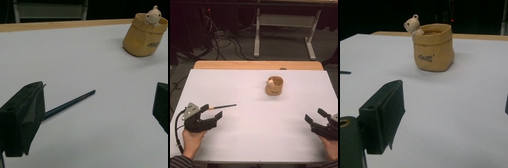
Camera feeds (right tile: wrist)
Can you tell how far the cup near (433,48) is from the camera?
276 millimetres.

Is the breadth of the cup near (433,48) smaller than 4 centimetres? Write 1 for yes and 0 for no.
0

